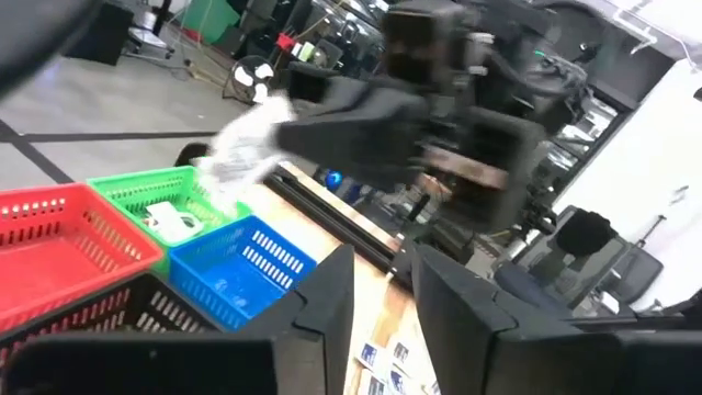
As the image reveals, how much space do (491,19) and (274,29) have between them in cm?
474.8

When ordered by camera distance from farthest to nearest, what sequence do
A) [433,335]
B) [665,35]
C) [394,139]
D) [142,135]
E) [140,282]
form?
1. [665,35]
2. [142,135]
3. [140,282]
4. [394,139]
5. [433,335]

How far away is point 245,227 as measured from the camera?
45.4cm

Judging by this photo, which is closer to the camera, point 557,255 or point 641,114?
point 557,255

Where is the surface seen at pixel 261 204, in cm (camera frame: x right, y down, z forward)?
(-16.0, 0.7, 62.3)

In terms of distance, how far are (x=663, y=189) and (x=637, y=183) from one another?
8.07 inches

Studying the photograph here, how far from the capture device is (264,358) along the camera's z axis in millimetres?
35

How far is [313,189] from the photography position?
80.8 centimetres

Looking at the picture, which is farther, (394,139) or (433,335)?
(394,139)

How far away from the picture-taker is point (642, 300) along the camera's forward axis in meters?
3.494

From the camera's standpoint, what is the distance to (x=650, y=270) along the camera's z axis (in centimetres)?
337.0

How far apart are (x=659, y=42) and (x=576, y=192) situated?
5.343 ft

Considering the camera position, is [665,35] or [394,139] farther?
[665,35]

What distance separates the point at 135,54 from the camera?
349.2 cm

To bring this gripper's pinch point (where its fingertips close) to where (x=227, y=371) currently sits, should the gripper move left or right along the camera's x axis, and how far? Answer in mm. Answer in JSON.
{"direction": "left", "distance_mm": 23}

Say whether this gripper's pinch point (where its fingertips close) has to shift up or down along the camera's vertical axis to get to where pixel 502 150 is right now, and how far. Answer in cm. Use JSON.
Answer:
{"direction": "up", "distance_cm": 4.7}

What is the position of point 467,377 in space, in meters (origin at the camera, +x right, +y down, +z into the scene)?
(0.022, 0.035, 0.069)

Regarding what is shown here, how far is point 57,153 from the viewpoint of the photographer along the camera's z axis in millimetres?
1723

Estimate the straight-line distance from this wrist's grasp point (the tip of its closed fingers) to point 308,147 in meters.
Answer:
0.107

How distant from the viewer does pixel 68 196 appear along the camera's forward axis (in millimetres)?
323

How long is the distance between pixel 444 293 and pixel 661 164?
4.631 meters

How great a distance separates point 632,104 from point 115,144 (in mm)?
4688

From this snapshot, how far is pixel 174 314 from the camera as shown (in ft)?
0.960

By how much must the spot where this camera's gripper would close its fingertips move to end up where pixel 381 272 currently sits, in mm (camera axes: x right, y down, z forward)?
(41, 112, 541)

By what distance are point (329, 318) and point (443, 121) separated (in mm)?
162

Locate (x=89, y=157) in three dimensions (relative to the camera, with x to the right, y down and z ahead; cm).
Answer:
(-137.5, -22.6, 183.2)

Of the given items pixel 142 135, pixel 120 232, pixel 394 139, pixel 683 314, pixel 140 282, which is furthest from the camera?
pixel 142 135
